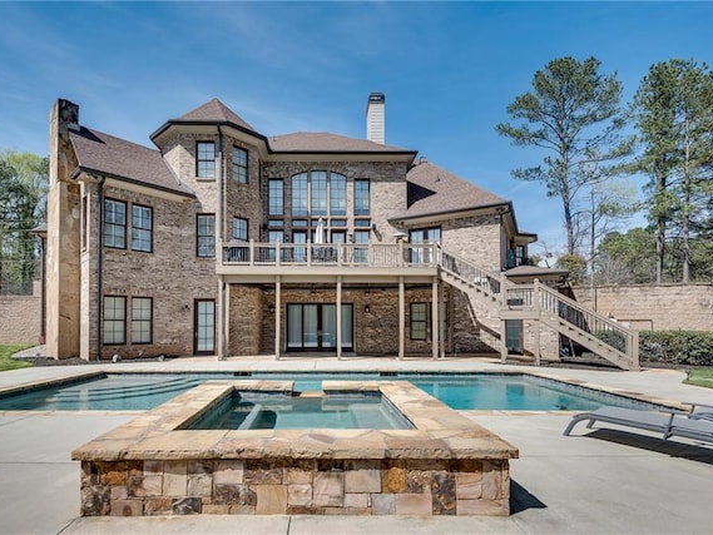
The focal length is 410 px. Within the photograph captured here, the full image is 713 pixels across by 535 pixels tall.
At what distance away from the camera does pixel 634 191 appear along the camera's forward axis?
2802cm

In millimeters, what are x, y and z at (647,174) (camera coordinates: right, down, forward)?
(16577, -5298, 23865)

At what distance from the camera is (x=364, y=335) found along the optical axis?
1825 cm

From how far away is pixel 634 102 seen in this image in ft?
77.2

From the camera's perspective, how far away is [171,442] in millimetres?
3536

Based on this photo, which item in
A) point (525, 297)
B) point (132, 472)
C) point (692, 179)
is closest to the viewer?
point (132, 472)

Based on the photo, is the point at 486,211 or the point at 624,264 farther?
the point at 624,264

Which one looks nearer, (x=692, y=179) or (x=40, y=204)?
(x=692, y=179)

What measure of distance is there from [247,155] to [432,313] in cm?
1024

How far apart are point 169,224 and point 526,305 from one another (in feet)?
45.4

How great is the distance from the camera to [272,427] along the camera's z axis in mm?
6292

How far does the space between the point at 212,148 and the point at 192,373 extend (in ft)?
31.1

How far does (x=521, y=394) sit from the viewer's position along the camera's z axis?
32.8ft

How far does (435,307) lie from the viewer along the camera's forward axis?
15.3 meters

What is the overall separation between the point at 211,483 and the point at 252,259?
1197 centimetres

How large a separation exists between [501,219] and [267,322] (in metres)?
10.9

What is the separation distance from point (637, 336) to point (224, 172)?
15.7m

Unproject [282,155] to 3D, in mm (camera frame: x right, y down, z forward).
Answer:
(-3353, -5044, 18503)

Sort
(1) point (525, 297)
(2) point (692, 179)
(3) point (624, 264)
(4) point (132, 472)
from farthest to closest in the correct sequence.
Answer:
(3) point (624, 264)
(2) point (692, 179)
(1) point (525, 297)
(4) point (132, 472)

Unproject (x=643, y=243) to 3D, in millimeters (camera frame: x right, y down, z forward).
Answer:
(19184, -1598, 27975)

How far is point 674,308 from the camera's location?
1706cm

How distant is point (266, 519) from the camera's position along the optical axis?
3275mm
